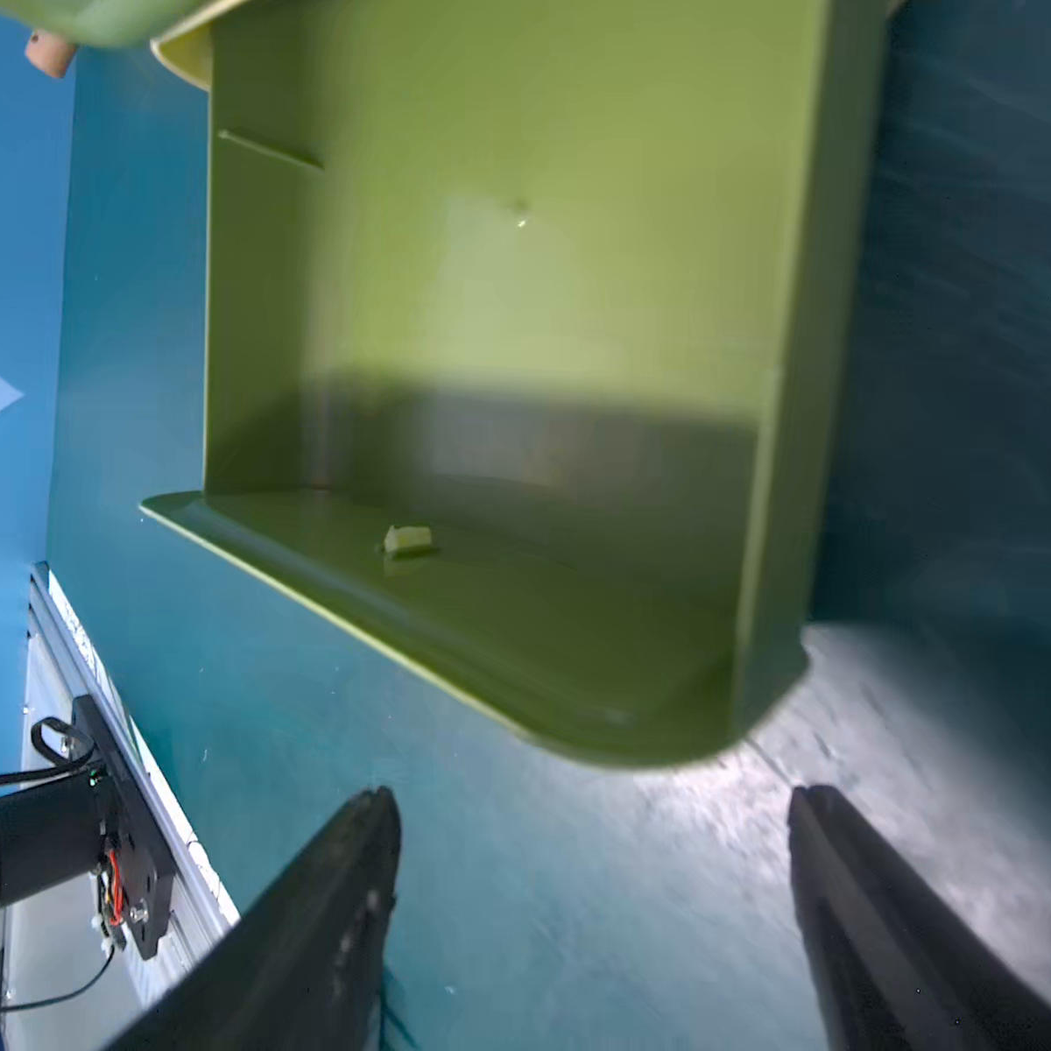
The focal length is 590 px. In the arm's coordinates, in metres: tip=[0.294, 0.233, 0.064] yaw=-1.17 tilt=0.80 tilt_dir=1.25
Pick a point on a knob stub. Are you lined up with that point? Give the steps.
Knob stub: at (406, 539)
Where the gripper would land if lowered vertically: (734, 757)
Offset right in the picture: about -0.067 m
Offset up in the picture: about 0.047 m
Picture right, in the arm's axes = (cos(yaw), sin(yaw)) = (cos(-1.17), sin(-1.17)) = (0.390, -0.921)
Picture up, in the arm's axes = (-sin(yaw), cos(yaw)) = (0.921, 0.390)
Move = offset right * picture right + offset up * picture up = -0.067 * (0.390, -0.921) + 0.047 * (0.921, 0.390) = (0.017, 0.080) m
New position = tip + move = (0.294, 0.233) + (0.017, 0.080) = (0.311, 0.313) m
Length of the move = sqrt(0.017^2 + 0.080^2) = 0.082 m
Lined up (within 0.02 m)? 0.082 >= 0.02, so no
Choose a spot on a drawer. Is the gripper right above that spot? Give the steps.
Drawer: at (511, 302)
Where the gripper would land if lowered vertically: (734, 757)
Offset right in the picture: about -0.059 m
Offset up in the picture: about 0.107 m
Picture right, in the arm's axes = (cos(yaw), sin(yaw)) = (cos(-1.17), sin(-1.17)) = (0.390, -0.921)
Picture up, in the arm's axes = (-sin(yaw), cos(yaw)) = (0.921, 0.390)
Move = offset right * picture right + offset up * picture up = -0.059 * (0.390, -0.921) + 0.107 * (0.921, 0.390) = (0.076, 0.096) m
New position = tip + move = (0.294, 0.233) + (0.076, 0.096) = (0.370, 0.329) m
Length of the move = sqrt(0.076^2 + 0.096^2) = 0.122 m
Lined up (within 0.02 m)? 0.122 >= 0.02, so no
